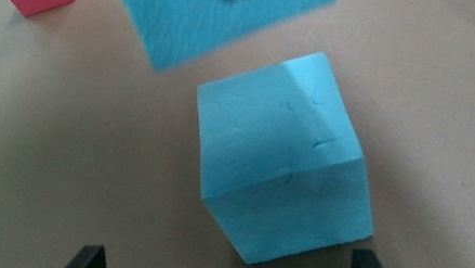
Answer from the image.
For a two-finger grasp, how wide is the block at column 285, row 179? I'd estimate 5.9 centimeters.
